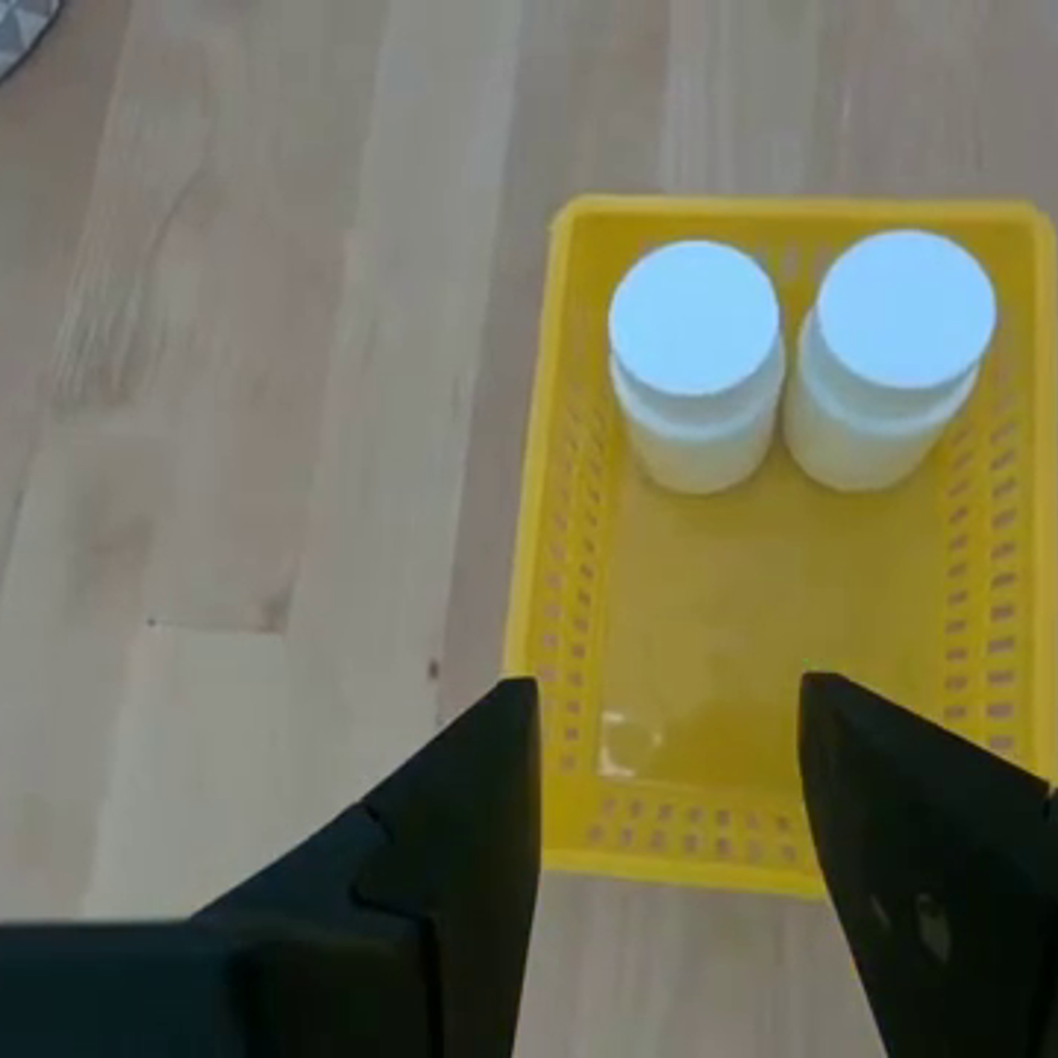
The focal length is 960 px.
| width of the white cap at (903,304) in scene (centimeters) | 3.5 |
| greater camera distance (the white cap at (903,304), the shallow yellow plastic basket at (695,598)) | shallow yellow plastic basket |
